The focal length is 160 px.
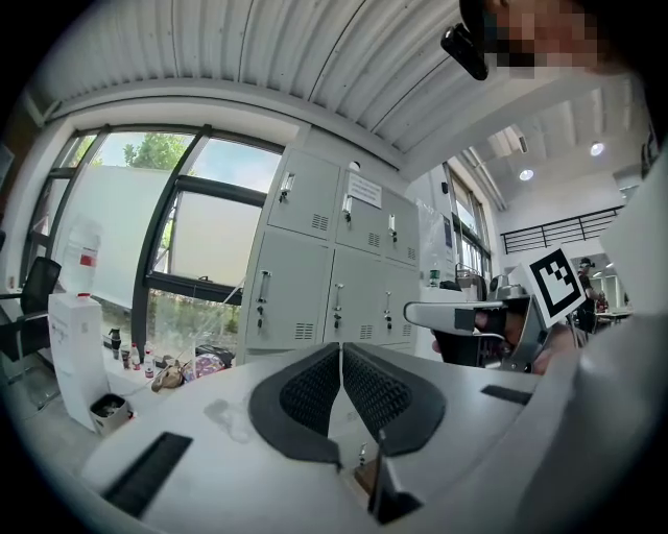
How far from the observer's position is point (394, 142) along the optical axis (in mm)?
1496

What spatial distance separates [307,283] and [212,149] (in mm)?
1702

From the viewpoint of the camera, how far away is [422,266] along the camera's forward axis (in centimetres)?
95.3

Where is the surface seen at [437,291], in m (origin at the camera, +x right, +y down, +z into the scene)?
(0.644, 0.159, 0.892)

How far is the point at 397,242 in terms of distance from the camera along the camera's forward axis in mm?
850

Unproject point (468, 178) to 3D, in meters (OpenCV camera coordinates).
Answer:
(4.042, -2.694, 3.617)

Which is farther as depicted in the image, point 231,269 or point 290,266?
point 231,269

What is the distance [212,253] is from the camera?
3.752 feet

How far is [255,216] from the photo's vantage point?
49.73 inches

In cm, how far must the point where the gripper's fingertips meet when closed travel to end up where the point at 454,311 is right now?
10.6

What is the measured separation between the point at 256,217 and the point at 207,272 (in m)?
0.649

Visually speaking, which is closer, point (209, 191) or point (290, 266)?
point (290, 266)

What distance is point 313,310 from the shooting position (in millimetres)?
597

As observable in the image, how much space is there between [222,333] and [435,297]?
1.587 meters

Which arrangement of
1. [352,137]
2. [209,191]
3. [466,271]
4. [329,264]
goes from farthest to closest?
[466,271] → [352,137] → [209,191] → [329,264]

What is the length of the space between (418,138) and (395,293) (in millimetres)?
1773

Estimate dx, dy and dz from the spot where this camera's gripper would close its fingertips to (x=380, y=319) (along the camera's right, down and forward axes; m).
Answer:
(0.208, 0.208, 0.624)

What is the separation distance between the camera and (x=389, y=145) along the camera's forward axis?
151.5 cm

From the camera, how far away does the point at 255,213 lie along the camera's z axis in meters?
1.264

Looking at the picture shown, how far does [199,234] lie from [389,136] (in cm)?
215.2

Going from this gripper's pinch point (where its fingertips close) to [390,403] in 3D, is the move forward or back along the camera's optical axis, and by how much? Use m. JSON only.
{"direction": "back", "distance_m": 0.053}

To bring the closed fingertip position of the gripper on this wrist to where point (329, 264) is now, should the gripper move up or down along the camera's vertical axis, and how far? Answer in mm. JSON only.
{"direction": "up", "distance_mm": 62}

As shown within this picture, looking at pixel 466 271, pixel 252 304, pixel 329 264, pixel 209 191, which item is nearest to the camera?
pixel 252 304

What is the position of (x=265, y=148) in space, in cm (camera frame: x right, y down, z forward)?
(-72.1, -120.9, 131.2)

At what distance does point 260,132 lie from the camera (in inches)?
46.57

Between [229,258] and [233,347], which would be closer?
[233,347]

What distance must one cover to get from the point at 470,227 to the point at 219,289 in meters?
5.117
